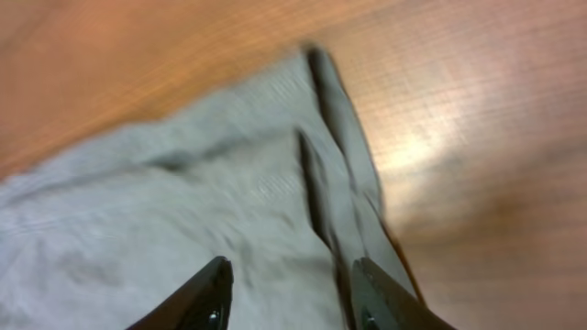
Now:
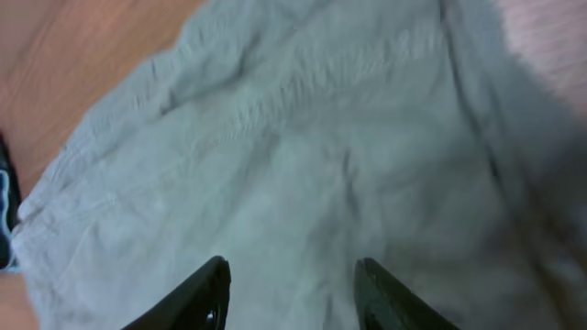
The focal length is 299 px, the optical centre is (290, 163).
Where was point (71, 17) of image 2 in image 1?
[71, 19]
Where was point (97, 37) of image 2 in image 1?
[96, 40]
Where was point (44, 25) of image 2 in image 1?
[39, 22]
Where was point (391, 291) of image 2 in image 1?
on the gripper
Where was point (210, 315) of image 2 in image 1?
on the gripper
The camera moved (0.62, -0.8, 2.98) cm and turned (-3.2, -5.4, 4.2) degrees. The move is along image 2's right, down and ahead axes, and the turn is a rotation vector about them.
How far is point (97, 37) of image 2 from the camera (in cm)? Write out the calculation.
Same point in image 1: (96, 40)
Lens distortion: small
Without the rotation = (96, 40) rotated by (3.2, 5.4, -4.2) degrees = (121, 41)
Disparity in x = 121 - 97 = 24 px
Pixels from centre = 121 - 290 = -169 px
Depth = (focal length * move right - pixels from centre * move ahead) / disparity = (299 * 0.62 - (-169) * 2.98) / 24 = (185.38 - (-503.62)) / 24 = 689 / 24 = 28.7 cm
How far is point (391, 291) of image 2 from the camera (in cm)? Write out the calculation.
Same point in image 1: it moves with the camera, so can't triangulate
Depth by eye: about 6.8 cm
